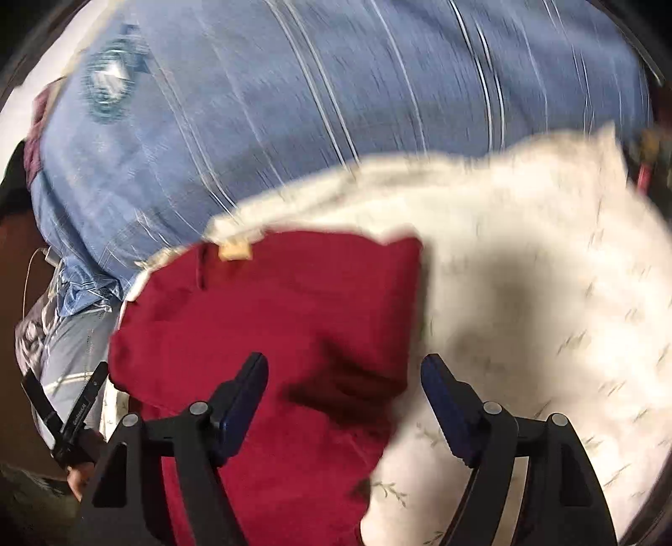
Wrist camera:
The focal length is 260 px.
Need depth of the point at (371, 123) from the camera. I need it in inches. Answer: 8.5 in
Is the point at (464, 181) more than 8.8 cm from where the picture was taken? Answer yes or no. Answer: yes
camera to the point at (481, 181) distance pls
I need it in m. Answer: 0.187 m
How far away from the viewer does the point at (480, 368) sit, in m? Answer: 0.132 m
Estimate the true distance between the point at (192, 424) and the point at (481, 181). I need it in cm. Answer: 24.9 cm
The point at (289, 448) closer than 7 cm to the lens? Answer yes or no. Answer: no
